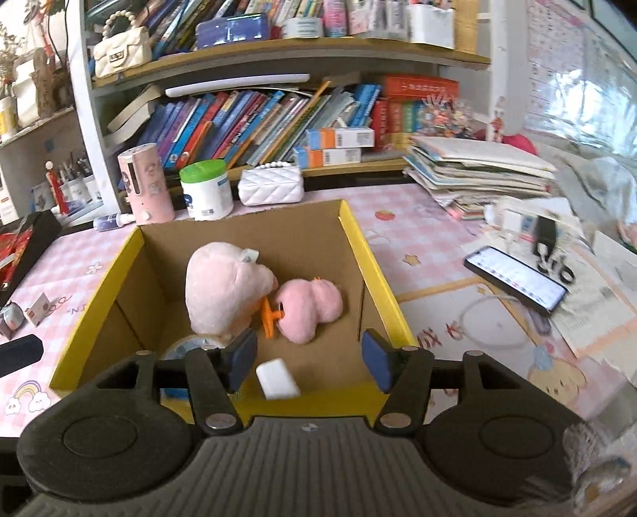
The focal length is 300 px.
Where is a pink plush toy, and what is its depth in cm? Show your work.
Pixel: (308, 304)
Edge pixels: (307, 281), (311, 338)
Apparent size = sqrt((311 - 307)**2 + (338 - 281)**2) = 57 px
Actual size ~ 6.0 cm
Distance from the camera = focal length * actual size / apparent size = 300 * 6.0 / 57 = 31.6 cm
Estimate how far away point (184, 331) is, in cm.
32.8
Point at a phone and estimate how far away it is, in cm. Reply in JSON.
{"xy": [538, 291], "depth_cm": 30.4}
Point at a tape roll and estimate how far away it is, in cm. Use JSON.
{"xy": [295, 27], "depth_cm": 43.9}
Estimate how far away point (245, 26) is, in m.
0.456
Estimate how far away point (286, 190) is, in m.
0.552
